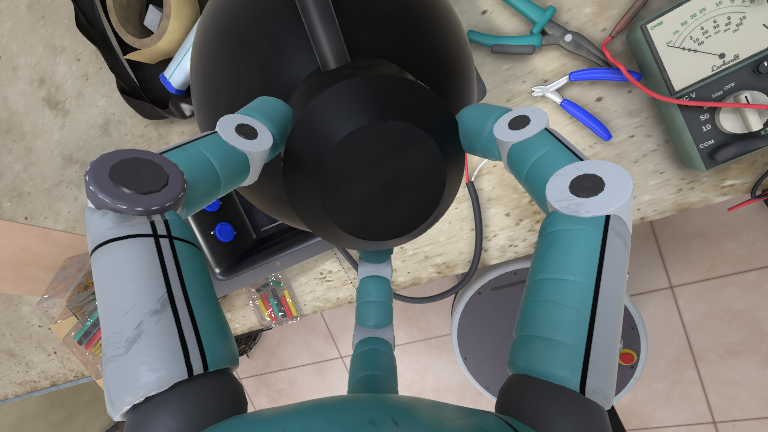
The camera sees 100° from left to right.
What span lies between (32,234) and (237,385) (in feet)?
1.874

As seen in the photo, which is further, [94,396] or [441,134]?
[94,396]

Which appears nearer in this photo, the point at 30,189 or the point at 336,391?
the point at 30,189

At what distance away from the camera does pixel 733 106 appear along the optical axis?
0.924ft

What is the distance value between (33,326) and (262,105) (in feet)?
3.490

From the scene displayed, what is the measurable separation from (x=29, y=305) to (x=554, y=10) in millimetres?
1141

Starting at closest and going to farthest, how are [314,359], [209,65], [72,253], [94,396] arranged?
[209,65], [72,253], [314,359], [94,396]

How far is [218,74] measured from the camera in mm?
134

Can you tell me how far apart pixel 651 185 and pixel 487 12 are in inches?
10.31

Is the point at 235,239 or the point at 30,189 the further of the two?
the point at 30,189

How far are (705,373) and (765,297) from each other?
29.5 cm

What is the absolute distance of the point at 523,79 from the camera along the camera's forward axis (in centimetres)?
36.5

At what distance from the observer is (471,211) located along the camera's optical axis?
1.361 ft

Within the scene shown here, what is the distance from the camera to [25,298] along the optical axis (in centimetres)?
73.7

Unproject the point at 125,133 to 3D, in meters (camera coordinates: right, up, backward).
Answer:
(-0.433, 0.138, -0.543)

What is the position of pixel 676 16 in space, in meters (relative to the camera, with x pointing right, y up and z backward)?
(0.260, 0.177, -0.288)

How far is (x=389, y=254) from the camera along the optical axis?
0.134m

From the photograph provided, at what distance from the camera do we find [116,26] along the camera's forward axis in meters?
0.444

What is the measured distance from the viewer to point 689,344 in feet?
3.394

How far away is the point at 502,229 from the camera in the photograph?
0.409 m

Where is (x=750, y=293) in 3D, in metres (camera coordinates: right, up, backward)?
(1.082, -0.229, -0.958)

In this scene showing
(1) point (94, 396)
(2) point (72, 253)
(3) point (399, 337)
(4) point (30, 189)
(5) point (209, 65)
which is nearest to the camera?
(5) point (209, 65)

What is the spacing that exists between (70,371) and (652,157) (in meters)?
1.176
